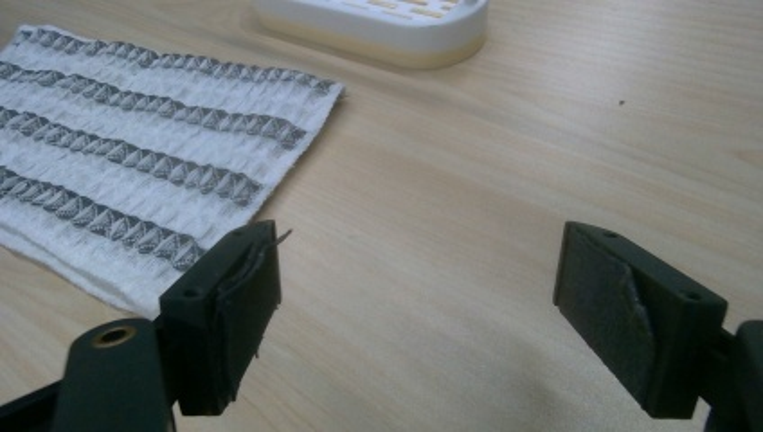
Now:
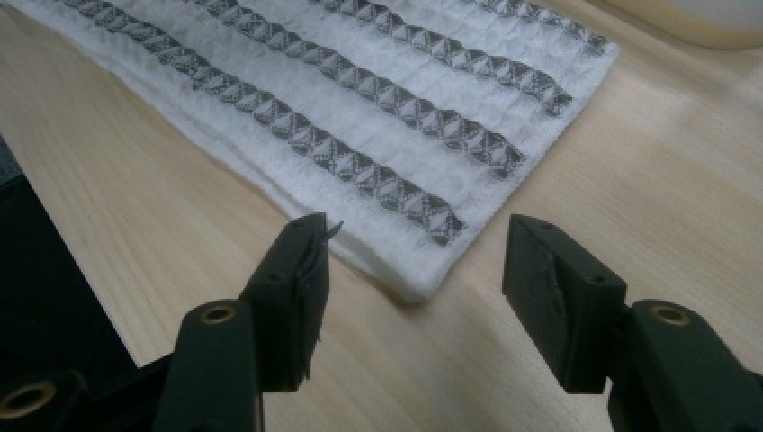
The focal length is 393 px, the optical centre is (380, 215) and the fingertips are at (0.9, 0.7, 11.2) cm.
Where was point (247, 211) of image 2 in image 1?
[39, 287]
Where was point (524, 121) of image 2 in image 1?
[262, 158]
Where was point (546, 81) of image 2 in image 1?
[283, 124]
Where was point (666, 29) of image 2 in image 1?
[391, 63]
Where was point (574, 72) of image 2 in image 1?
[307, 112]
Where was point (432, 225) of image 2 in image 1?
[176, 258]
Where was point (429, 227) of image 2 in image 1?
[173, 260]
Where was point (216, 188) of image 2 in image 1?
[15, 274]
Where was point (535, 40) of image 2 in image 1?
[277, 95]
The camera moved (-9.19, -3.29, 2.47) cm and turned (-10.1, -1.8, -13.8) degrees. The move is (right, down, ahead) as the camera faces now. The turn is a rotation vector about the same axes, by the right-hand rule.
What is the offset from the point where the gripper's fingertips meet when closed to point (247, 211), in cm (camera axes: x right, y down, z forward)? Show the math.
Match in image 1: (39, 287)
Lens distortion: small
With the camera's turn undone = (39, 287) rotated by (10.1, 1.8, 13.8) degrees = (61, 137)
Disparity in x = 61 − 247 = -186 px
Pixels from centre = 61 − 380 = -319 px
Depth = (focal length × move right − pixels from centre × move ahead) / disparity = (393 × (-9.19) − (-319) × 2.47) / (-186) = (-3611.67 − (-787.93)) / (-186) = -2823.74 / (-186) = 15.2 cm
Right of the camera = (x − centre x) × depth / focal length = (247 − 380) × 15.2 / 393 = -5.1 cm
Down from the camera = (y − centre y) × depth / focal length = (211 − 215) × 15.2 / 393 = -0.2 cm
Offset = (right, down, depth) − fingertips = (-5.1, -0.2, 15.2) − (0.9, 0.7, 11.2) = (-6.0, -0.9, 4.0) cm
If I closed now, would that point be between the fingertips? no
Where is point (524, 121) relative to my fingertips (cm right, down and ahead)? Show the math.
Match in image 1: (262, 158)
Lens distortion: small
With the camera's turn undone = (262, 158) rotated by (10.1, 1.8, 13.8) degrees = (296, 59)
Disparity in x = 296 − 524 = -228 px
Pixels from centre = 296 − 380 = -84 px
Depth = (focal length × move right − pixels from centre × move ahead) / disparity = (393 × (-9.19) − (-84) × 2.47) / (-228) = (-3611.67 − (-207.48)) / (-228) = -3404.19 / (-228) = 14.9 cm
Right of the camera = (x − centre x) × depth / focal length = (524 − 380) × 14.9 / 393 = 5.5 cm
Down from the camera = (y − centre y) × depth / focal length = (121 − 215) × 14.9 / 393 = -3.6 cm
Offset = (right, down, depth) − fingertips = (5.5, -3.6, 14.9) − (0.9, 0.7, 11.2) = (4.6, -4.3, 3.7) cm
If I closed now, would that point be between the fingertips? no
